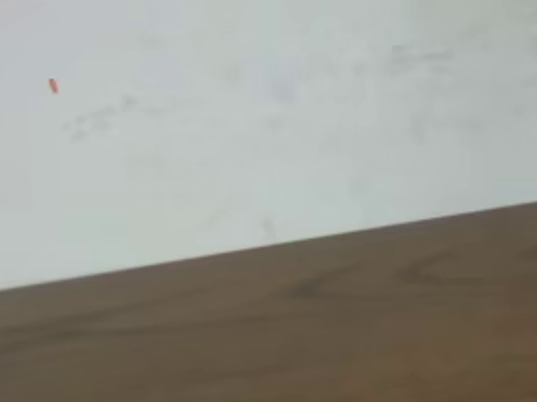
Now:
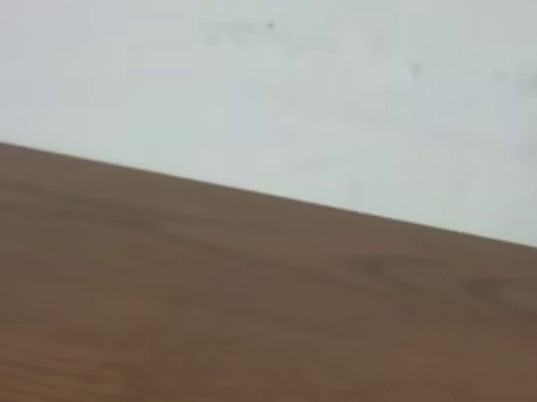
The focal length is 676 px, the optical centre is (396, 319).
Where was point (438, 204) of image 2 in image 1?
[350, 208]
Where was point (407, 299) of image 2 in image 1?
[345, 310]
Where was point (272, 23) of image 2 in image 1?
[128, 99]
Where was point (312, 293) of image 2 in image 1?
[252, 337]
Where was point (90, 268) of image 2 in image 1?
[34, 392]
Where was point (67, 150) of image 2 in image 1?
out of view
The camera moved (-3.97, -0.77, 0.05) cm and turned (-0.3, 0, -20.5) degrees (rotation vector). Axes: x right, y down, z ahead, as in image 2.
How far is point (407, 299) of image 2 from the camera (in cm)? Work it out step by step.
In image 1: (345, 310)
Lens distortion: small
With the camera's turn undone = (345, 310) rotated by (0.3, 0, 20.5) degrees = (352, 289)
Parallax in x = 352 − 407 = -55 px
Pixels from centre = 352 − 396 = -44 px
Depth = (focal length × move right − pixels from centre × move ahead) / parallax = (676 × (-3.97) − (-44) × 0.05) / (-55) = (-2683.72 − (-2.2)) / (-55) = -2681.52 / (-55) = 48.8 cm
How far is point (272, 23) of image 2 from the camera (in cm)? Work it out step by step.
In image 1: (128, 99)
Lens distortion: small
With the camera's turn undone = (128, 99) rotated by (0.3, 0, 20.5) degrees = (222, 15)
Parallax in x = 222 − 272 = -50 px
Pixels from centre = 222 − 396 = -174 px
Depth = (focal length × move right − pixels from centre × move ahead) / parallax = (676 × (-3.97) − (-174) × 0.05) / (-50) = (-2683.72 − (-8.7)) / (-50) = -2675.02 / (-50) = 53.5 cm
